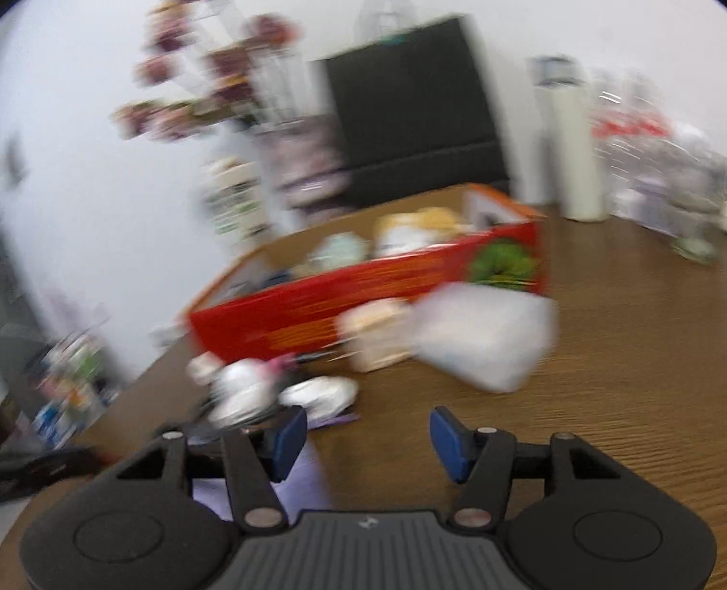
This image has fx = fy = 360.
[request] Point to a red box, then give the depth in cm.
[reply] (360, 283), 25 centimetres
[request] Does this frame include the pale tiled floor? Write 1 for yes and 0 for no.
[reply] 0
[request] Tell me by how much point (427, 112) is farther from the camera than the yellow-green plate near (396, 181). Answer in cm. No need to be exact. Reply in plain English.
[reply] I can't see the yellow-green plate here.
